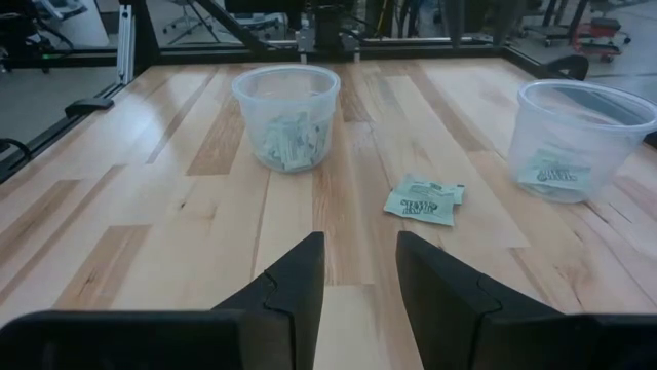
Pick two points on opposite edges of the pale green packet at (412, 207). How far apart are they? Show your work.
Actual size ≈ 6.0 cm
Opposite edges: (385, 205), (452, 210)
Size in the image = √((452 − 385)² + (210 − 205)²) = 67 px
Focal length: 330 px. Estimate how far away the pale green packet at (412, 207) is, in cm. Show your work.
Depth = focal length × actual size / size in the image = 330 × 6.0 / 67 = 29.6 cm
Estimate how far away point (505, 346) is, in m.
0.051
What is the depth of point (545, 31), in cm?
371.9
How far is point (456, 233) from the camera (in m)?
0.280
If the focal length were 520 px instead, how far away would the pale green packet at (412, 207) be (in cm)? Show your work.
Depth = focal length × actual size / size in the image = 520 × 6.0 / 67 = 46.6 cm
